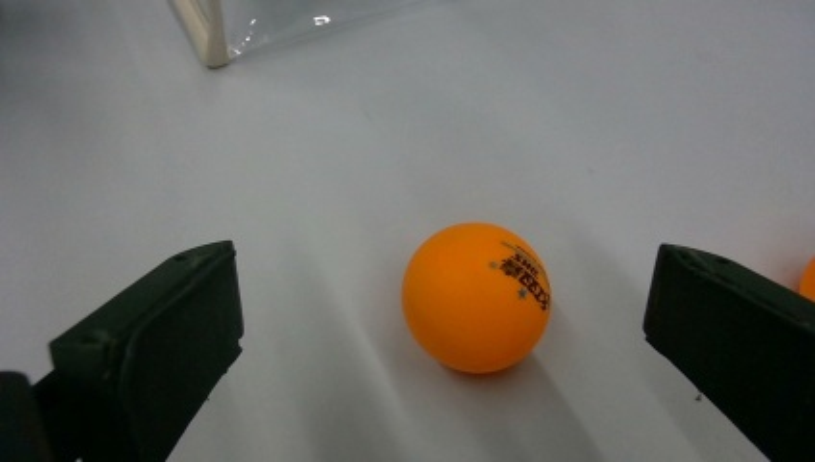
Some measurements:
1. Measure the width of the ball at column 479, row 297 from the image. Use cm. Tell me briefly.
Edge to edge, the ball at column 479, row 297 spans 3.7 centimeters.
